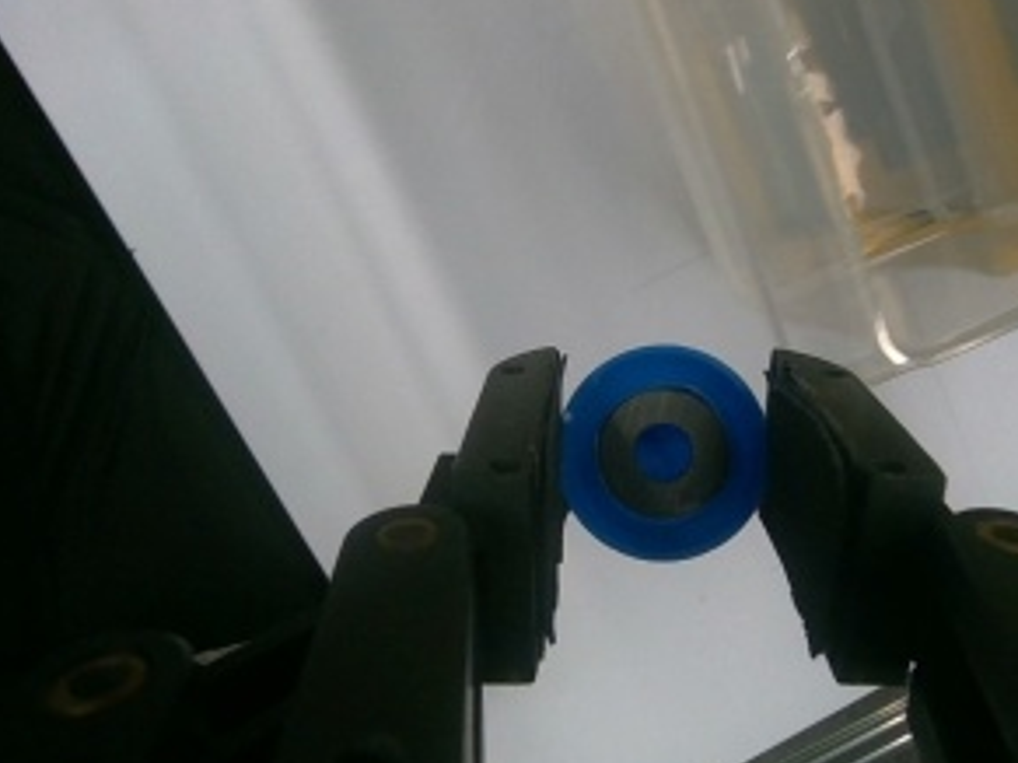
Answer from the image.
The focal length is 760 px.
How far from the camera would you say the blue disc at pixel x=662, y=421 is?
roughly 9.0 cm

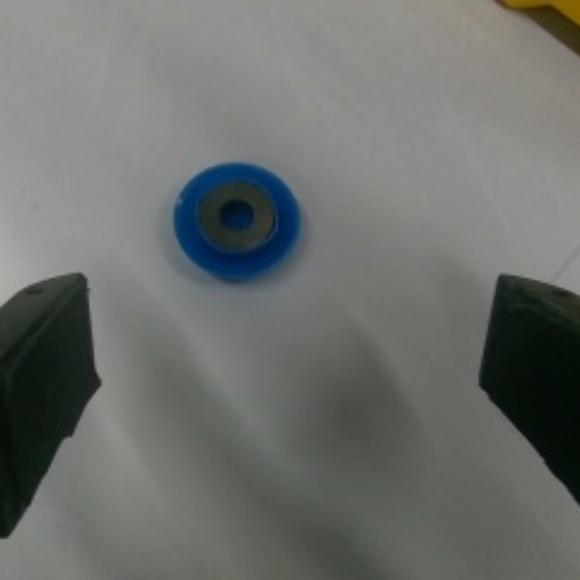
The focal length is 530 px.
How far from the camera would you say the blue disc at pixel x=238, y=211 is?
roughly 12.3 cm

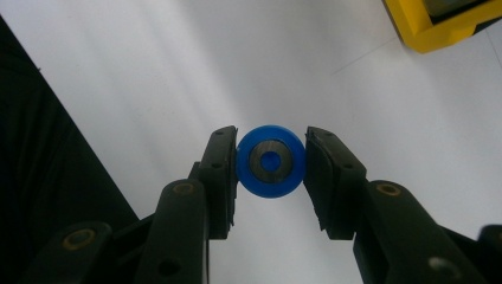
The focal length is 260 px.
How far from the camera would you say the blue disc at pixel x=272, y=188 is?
roughly 8.8 cm

